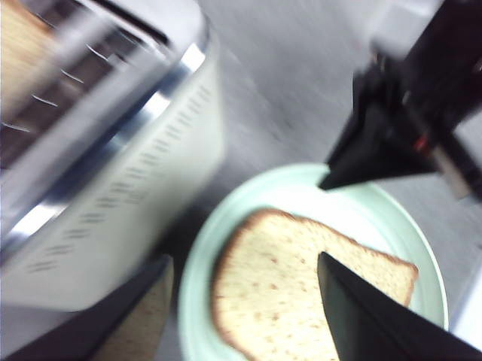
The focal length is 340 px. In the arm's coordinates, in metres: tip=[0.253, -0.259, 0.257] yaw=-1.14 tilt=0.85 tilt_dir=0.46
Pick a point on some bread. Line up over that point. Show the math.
Bread: pixel (279, 300)
Going straight down, the gripper lands at: (253, 310)
Error right in the image: about 0.018 m
Error up in the image: about 0.007 m
Image right, in the arm's axes = (cos(yaw), sin(yaw)) = (cos(-1.14), sin(-1.14)) = (0.418, -0.909)
Image up, in the arm's axes = (-sin(yaw), cos(yaw)) = (0.909, 0.418)
Move = error right * image right + error up * image up = 0.018 * (0.418, -0.909) + 0.007 * (0.909, 0.418) = (0.014, -0.013) m
New position = tip + move = (0.253, -0.259) + (0.014, -0.013) = (0.267, -0.272) m
Length of the move = sqrt(0.014^2 + (-0.013)^2) = 0.019 m
Lined up to begin with (within 0.02 m)? 0.019 < 0.02, so yes
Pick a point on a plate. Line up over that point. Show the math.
Plate: pixel (392, 217)
Going straight down, the gripper lands at: (253, 310)
Error right in the image: about 0.113 m
Error up in the image: about 0.073 m
Image right, in the arm's axes = (cos(yaw), sin(yaw)) = (cos(-1.14), sin(-1.14)) = (0.418, -0.909)
Image up, in the arm's axes = (-sin(yaw), cos(yaw)) = (0.909, 0.418)
Move = error right * image right + error up * image up = 0.113 * (0.418, -0.909) + 0.073 * (0.909, 0.418) = (0.114, -0.072) m
New position = tip + move = (0.253, -0.259) + (0.114, -0.072) = (0.367, -0.331) m
Length of the move = sqrt(0.114^2 + (-0.072)^2) = 0.135 m
Lined up to begin with (within 0.02 m)? 0.135 >= 0.02, so no
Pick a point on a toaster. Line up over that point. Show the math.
Toaster: pixel (113, 172)
Going straight down, the gripper lands at: (253, 310)
Error right in the image: about -0.086 m
Error up in the image: about 0.074 m
Image right, in the arm's axes = (cos(yaw), sin(yaw)) = (cos(-1.14), sin(-1.14)) = (0.418, -0.909)
Image up, in the arm's axes = (-sin(yaw), cos(yaw)) = (0.909, 0.418)
Move = error right * image right + error up * image up = -0.086 * (0.418, -0.909) + 0.074 * (0.909, 0.418) = (0.031, 0.109) m
New position = tip + move = (0.253, -0.259) + (0.031, 0.109) = (0.284, -0.150) m
Length of the move = sqrt(0.031^2 + 0.109^2) = 0.113 m
Lined up to begin with (within 0.02 m)? 0.113 >= 0.02, so no
